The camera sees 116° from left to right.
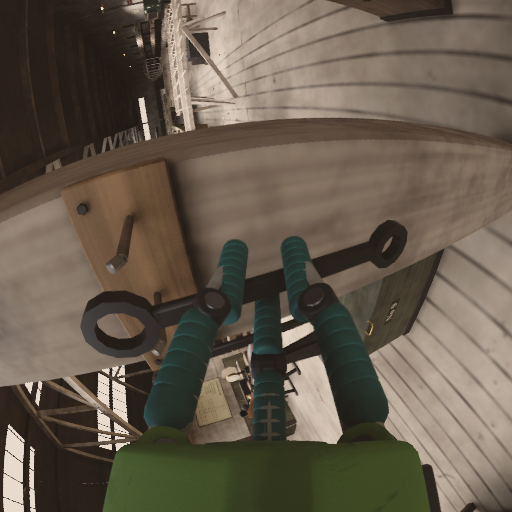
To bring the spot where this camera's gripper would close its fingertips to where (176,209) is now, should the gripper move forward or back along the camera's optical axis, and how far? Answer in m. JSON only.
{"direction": "forward", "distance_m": 0.067}

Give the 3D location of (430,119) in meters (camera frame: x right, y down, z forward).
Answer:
(0.947, -0.741, 1.008)

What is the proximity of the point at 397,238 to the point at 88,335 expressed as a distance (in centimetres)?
19.0

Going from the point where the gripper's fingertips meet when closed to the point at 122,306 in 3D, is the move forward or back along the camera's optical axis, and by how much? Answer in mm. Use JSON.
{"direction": "back", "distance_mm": 30}

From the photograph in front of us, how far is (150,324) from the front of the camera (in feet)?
0.36

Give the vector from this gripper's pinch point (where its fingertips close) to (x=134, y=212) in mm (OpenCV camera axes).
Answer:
(-101, -44, 53)

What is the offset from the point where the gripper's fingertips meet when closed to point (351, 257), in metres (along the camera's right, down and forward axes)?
(0.050, -0.009, 0.010)

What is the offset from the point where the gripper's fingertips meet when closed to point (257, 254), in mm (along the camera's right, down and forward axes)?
(-3, -11, 138)

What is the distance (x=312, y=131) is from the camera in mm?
236

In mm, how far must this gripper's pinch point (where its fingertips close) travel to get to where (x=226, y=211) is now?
117

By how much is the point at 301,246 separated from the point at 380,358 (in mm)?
2391

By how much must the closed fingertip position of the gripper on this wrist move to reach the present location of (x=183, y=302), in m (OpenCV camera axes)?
(-0.039, 0.012, -0.016)

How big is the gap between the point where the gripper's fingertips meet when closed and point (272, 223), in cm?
13.2

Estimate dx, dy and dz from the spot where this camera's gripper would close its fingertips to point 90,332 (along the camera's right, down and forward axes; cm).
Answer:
(-8.4, 2.7, -3.0)

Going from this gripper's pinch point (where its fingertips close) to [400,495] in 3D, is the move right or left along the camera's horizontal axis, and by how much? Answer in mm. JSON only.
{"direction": "right", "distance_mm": 19}

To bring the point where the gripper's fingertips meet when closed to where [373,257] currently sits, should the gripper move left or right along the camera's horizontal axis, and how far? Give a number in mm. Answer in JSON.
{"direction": "right", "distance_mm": 69}

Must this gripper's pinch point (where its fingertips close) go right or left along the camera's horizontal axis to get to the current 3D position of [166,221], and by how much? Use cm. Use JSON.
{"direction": "left", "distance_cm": 7.8}

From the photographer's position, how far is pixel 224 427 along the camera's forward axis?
572.5 cm

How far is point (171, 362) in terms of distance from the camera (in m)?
0.07

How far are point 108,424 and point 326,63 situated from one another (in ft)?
41.83
